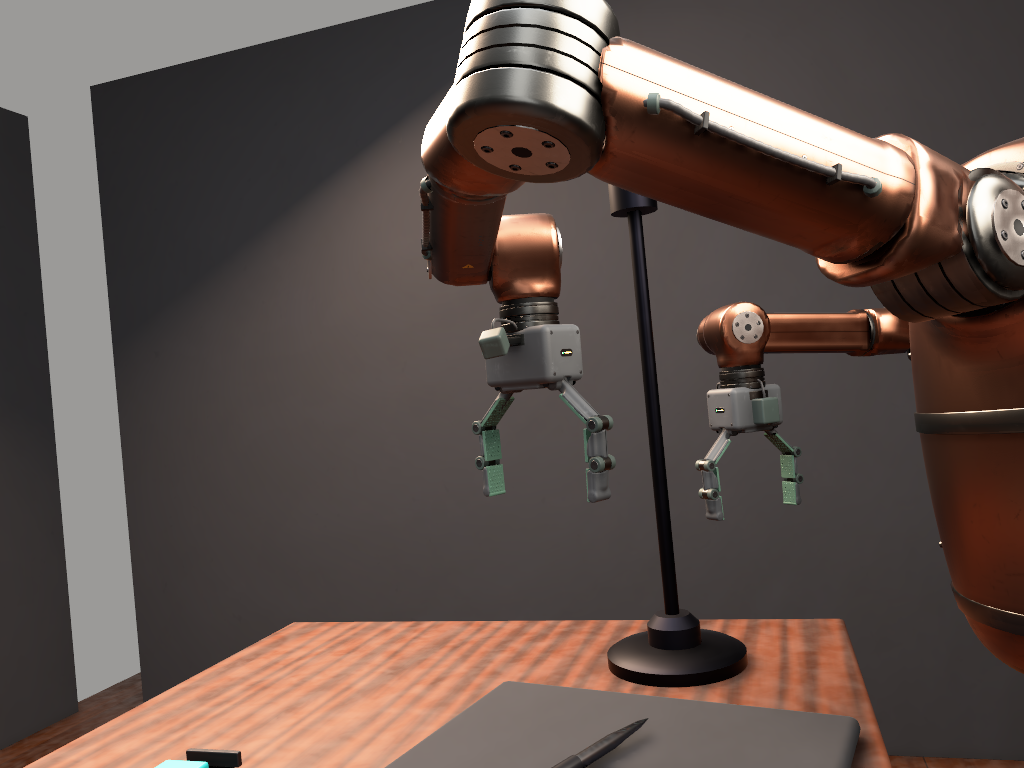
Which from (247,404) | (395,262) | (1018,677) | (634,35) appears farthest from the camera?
(247,404)

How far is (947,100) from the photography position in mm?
2342

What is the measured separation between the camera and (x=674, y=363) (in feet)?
8.47

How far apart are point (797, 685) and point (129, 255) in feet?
9.72

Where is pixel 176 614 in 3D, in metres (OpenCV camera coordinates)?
(-1.302, 0.895, 3.157)

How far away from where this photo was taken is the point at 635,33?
8.535 ft

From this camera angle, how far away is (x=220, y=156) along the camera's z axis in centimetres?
306.6

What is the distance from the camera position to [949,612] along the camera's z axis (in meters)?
2.36

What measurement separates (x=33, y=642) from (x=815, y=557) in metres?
3.01

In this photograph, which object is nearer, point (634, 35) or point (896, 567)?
point (896, 567)

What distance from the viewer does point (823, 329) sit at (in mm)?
1244

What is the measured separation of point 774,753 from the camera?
869 millimetres

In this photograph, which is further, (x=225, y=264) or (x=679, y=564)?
(x=225, y=264)

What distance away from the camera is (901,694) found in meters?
2.40

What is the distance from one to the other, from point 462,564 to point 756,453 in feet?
3.46

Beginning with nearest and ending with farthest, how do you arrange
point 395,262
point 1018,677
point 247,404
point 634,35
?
point 1018,677
point 634,35
point 395,262
point 247,404

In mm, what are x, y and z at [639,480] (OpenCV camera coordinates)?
(411, 311, 2620)

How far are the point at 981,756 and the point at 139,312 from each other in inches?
127.26

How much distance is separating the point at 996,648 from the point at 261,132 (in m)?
2.90

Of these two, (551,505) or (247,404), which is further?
(247,404)

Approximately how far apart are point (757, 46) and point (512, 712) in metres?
2.19

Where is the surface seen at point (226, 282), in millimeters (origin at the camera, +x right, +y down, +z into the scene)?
(-1077, -383, 3067)

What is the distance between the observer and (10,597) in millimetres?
3199
